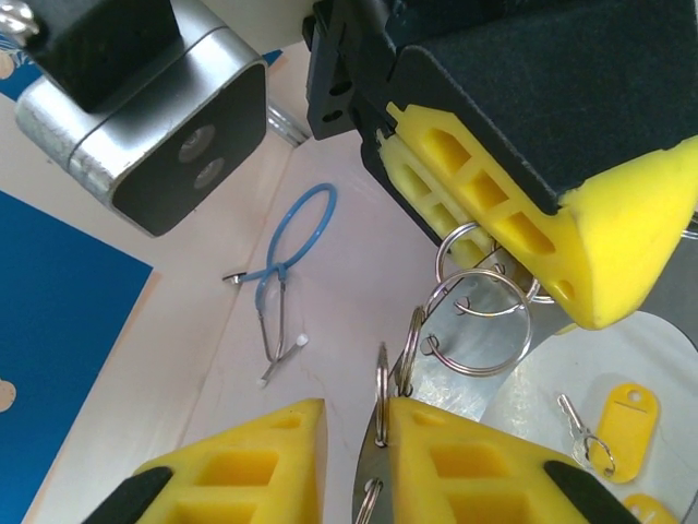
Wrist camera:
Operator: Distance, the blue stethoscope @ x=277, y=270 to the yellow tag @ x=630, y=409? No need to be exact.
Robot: 46 centimeters
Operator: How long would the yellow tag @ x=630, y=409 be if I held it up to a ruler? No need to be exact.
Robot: 5 centimeters
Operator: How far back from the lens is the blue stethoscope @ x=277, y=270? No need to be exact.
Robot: 60 centimeters
